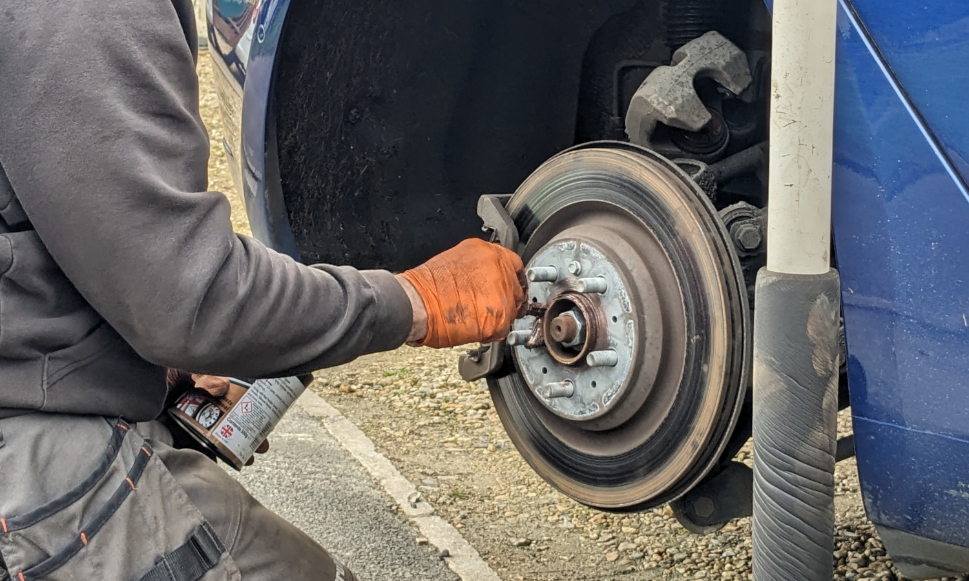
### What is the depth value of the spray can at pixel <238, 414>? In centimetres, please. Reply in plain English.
It's about 128.1 centimetres away.

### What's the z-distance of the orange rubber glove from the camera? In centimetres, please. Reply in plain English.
Approximately 117.4 centimetres.

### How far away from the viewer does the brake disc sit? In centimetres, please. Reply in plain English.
The depth is 116.6 centimetres.

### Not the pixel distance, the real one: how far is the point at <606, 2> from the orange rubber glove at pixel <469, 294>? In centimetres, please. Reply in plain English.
Estimated: 34.1 centimetres.

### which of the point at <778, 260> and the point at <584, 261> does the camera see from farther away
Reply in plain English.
The farther one is the point at <584, 261>.

